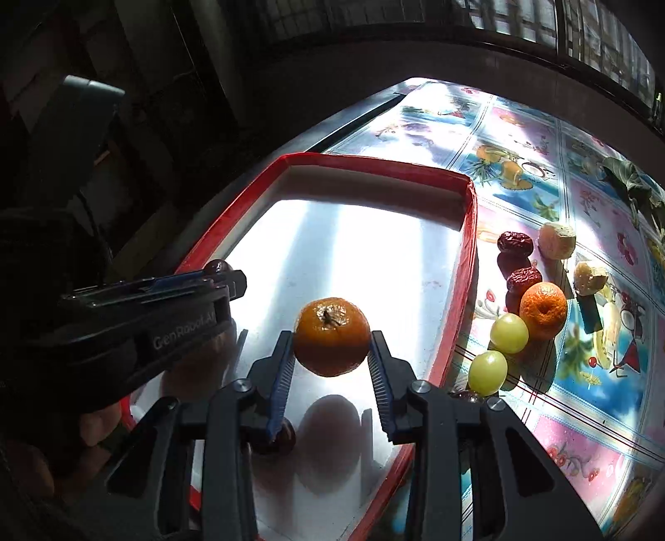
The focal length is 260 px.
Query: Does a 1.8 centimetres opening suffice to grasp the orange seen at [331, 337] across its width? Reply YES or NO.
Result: NO
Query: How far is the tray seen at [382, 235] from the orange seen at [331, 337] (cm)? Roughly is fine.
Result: Straight line: 12 centimetres.
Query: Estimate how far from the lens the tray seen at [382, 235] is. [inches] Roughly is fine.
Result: Maybe 8 inches.
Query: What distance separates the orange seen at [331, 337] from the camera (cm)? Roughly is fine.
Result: About 10 centimetres.
